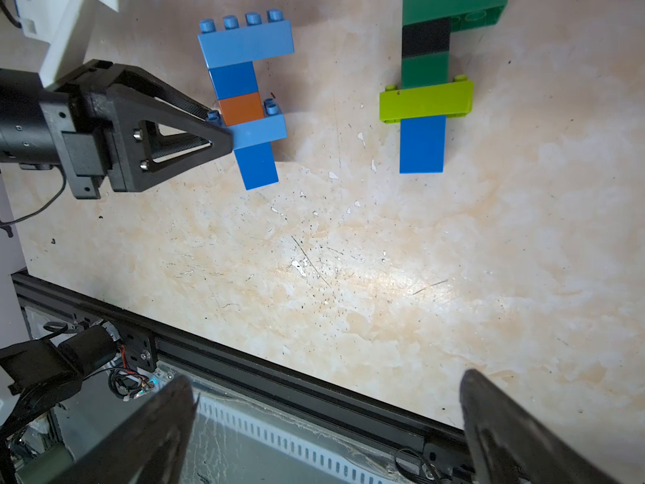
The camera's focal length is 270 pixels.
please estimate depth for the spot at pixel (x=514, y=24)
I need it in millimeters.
187 mm
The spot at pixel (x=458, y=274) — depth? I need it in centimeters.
24.8 cm
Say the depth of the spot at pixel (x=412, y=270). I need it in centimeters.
26.2 cm
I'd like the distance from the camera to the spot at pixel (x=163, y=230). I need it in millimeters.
376 mm
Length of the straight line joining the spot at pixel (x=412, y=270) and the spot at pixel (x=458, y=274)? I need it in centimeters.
4.0 cm
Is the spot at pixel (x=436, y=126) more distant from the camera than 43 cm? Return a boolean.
false
